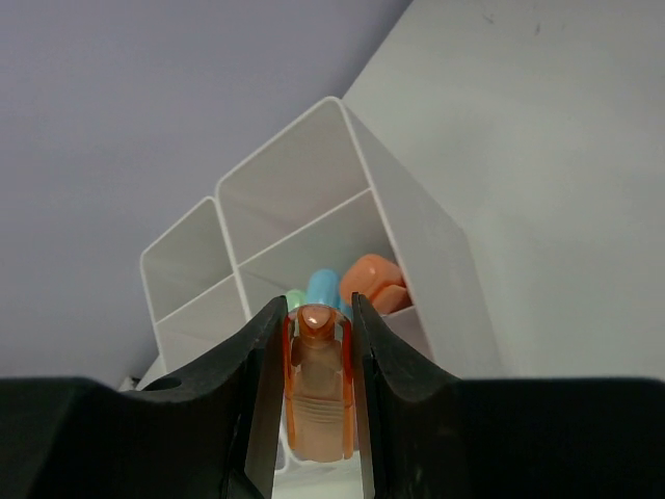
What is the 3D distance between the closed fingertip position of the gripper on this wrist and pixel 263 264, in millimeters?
83

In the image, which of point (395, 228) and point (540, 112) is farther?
point (540, 112)

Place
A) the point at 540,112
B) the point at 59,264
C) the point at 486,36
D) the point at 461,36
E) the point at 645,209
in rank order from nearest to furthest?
1. the point at 645,209
2. the point at 540,112
3. the point at 486,36
4. the point at 461,36
5. the point at 59,264

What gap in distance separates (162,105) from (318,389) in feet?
1.206

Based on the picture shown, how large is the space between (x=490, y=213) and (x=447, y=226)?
3.7cm

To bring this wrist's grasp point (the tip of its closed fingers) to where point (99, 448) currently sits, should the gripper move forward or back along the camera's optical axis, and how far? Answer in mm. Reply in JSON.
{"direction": "back", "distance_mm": 113}

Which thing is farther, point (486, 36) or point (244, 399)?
point (486, 36)

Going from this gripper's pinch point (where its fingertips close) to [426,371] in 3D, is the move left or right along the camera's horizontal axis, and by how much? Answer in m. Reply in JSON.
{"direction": "right", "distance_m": 0.024}

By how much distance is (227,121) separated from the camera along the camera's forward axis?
0.440 meters

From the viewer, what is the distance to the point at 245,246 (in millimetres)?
238

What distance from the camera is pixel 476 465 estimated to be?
3.0cm

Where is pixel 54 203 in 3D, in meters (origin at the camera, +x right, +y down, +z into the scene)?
(-0.279, -0.049, 0.405)

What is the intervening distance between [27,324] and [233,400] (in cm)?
50.3

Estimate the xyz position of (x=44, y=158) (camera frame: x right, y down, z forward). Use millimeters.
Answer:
(-274, -89, 384)

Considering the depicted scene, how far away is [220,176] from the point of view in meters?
0.464

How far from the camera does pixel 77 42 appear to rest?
354 mm

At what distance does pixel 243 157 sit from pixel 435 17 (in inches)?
9.65

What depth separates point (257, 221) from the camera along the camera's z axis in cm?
25.0

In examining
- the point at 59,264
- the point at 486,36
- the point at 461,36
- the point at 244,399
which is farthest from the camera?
the point at 59,264

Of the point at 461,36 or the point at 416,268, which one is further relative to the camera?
the point at 461,36

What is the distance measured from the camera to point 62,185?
401 mm

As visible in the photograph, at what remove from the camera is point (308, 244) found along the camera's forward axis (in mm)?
210

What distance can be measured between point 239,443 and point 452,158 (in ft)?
0.913

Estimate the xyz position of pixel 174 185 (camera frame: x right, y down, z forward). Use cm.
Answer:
(-17.5, -7.3, 44.7)

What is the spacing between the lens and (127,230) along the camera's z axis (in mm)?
448

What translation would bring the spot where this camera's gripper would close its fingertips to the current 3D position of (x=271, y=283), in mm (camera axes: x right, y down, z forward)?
(-31, -2, 88)

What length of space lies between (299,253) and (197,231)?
0.087 m
